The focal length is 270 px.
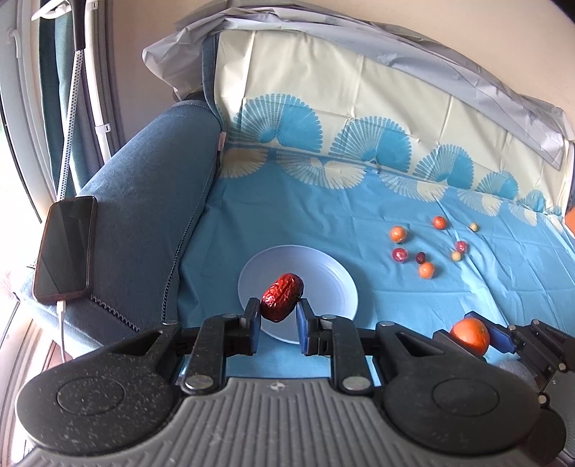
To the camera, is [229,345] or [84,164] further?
[84,164]

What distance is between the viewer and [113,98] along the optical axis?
769 millimetres

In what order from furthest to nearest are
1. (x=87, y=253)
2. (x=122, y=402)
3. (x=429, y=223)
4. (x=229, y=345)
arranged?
(x=429, y=223), (x=87, y=253), (x=229, y=345), (x=122, y=402)

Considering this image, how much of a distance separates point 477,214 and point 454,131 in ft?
0.933

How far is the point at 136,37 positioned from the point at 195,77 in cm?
36.9

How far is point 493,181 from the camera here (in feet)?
2.518

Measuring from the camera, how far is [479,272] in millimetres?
524

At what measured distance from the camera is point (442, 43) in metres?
0.608

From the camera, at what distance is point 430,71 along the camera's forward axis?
581mm

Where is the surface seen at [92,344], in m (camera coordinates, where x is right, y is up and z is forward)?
(-0.205, -0.114, 0.222)

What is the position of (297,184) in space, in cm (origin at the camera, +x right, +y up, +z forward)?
(4.5, 14.6, 69.1)

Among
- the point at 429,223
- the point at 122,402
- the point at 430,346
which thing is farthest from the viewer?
the point at 429,223

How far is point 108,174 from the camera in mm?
360

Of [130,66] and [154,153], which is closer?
[154,153]

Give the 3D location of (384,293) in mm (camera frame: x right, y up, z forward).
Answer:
(194, -99, 464)

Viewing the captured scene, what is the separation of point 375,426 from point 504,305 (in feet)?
2.156

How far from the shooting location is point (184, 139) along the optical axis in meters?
0.526

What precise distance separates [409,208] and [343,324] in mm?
677

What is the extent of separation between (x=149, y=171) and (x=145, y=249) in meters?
0.149

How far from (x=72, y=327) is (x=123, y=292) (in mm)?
78

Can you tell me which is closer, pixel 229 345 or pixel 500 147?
pixel 229 345

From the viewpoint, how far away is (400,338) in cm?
8.6

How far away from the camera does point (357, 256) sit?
0.529 meters
